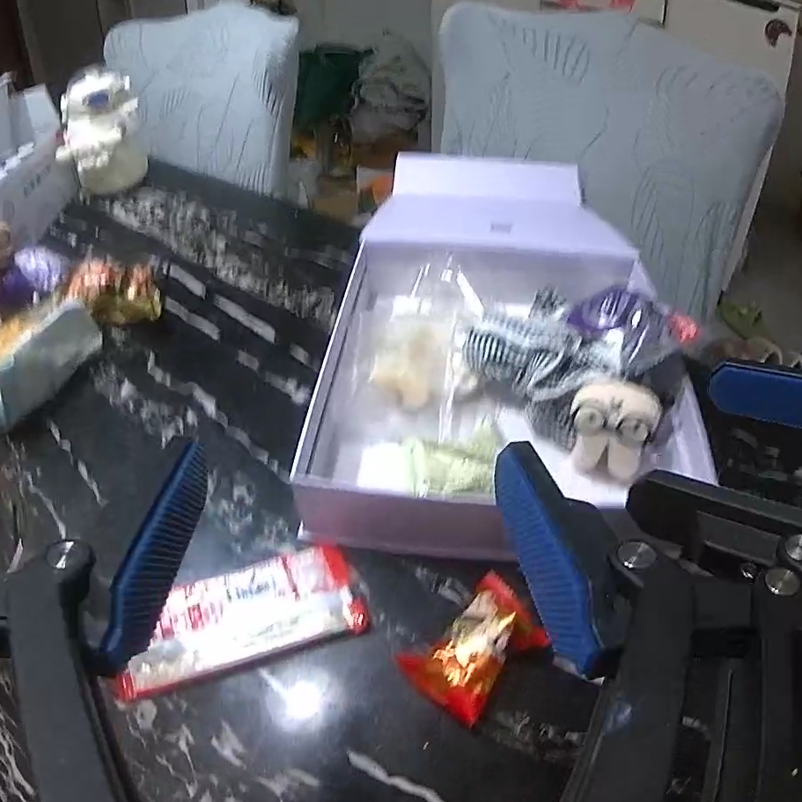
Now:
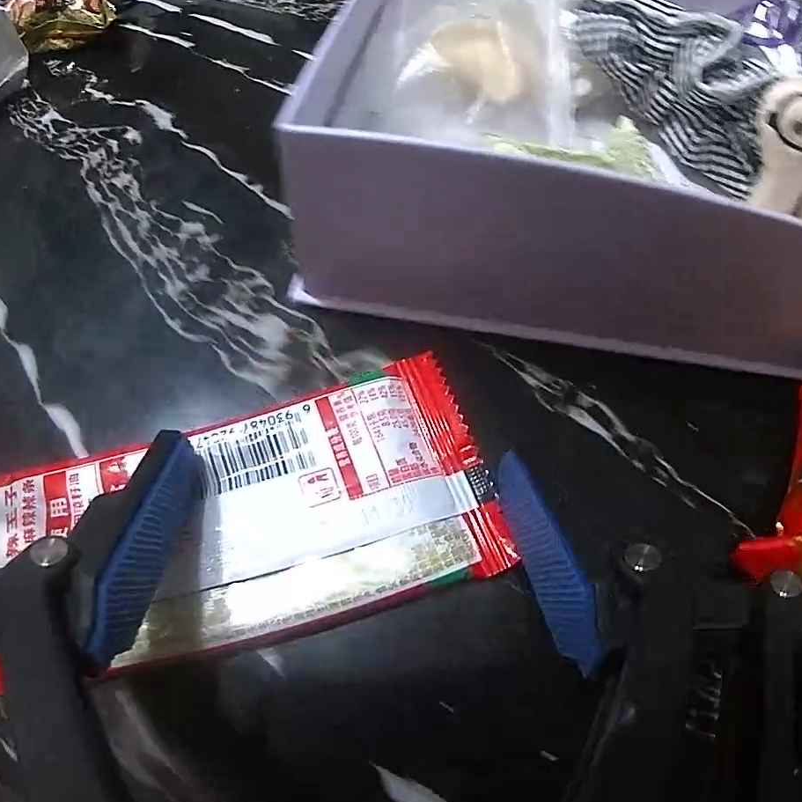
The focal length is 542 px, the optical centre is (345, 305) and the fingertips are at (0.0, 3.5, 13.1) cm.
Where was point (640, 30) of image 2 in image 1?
[504, 351]
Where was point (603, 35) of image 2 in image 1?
[482, 353]
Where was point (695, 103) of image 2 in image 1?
[537, 397]
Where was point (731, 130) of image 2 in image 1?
[560, 411]
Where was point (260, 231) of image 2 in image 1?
[278, 494]
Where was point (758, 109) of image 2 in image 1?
[571, 404]
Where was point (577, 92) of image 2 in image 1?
[468, 387]
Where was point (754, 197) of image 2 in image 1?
[575, 449]
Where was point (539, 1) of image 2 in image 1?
[444, 326]
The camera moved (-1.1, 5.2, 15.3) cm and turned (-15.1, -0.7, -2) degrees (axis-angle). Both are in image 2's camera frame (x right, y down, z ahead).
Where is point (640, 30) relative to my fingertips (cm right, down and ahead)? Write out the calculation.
Same point in image 1: (504, 351)
Lens distortion: too large to triangulate
Depth: about 16.6 cm
Right of the camera: about 11.3 cm
Down from the camera: about -10.6 cm
From the fingertips = (right, down, depth) - fingertips = (11.3, -10.6, 16.6) - (0.0, 3.5, 13.1) = (11.3, -14.1, 3.5) cm
If I closed now, would that point be between the fingertips? no
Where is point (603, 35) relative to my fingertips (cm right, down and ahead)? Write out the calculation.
Same point in image 1: (482, 353)
Lens distortion: too large to triangulate
Depth: about 17.5 cm
Right of the camera: about 10.0 cm
Down from the camera: about -10.5 cm
From the fingertips = (right, down, depth) - fingertips = (10.0, -10.5, 17.5) - (0.0, 3.5, 13.1) = (10.0, -14.0, 4.4) cm
If I closed now, would that point be between the fingertips? no
